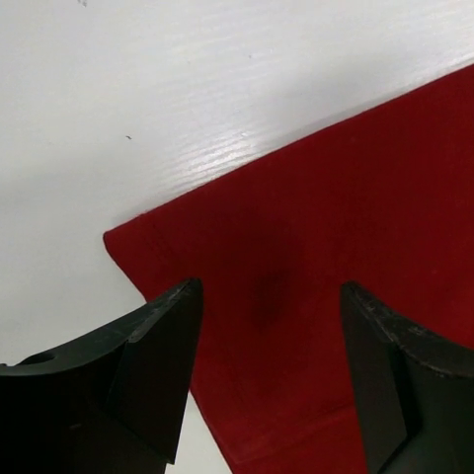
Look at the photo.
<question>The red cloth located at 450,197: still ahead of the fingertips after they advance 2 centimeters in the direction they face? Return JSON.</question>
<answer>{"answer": true}</answer>
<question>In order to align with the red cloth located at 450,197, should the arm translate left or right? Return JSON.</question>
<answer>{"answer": "right"}</answer>
